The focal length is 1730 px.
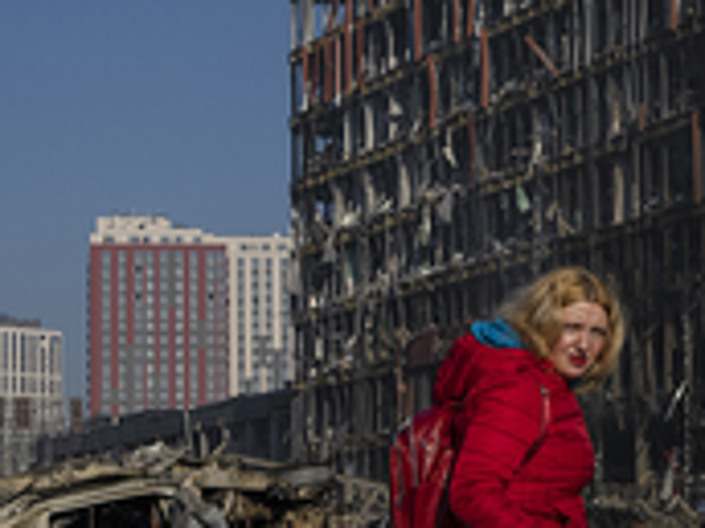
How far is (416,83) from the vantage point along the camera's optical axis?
71657mm

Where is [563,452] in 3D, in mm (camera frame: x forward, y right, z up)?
(4266, 526, -469)

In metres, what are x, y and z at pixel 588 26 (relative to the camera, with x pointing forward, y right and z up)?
(59.59, 8.14, 8.16)

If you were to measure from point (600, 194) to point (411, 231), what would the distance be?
14.6 meters

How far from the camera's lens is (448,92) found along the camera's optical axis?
69.1 metres

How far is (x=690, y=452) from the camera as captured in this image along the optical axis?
50444mm

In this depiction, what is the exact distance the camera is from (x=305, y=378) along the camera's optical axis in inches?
3013

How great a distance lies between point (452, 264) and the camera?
67.6m

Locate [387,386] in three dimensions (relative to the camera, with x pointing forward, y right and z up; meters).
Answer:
(71.46, 1.48, -5.09)

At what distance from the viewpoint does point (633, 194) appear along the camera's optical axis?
5617 centimetres

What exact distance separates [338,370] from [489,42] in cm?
1654

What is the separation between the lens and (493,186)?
6487cm

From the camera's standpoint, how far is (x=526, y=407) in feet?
13.9

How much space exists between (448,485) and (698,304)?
157 ft

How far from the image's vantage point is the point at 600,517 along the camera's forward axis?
3813 centimetres

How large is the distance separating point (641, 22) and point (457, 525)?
2118 inches
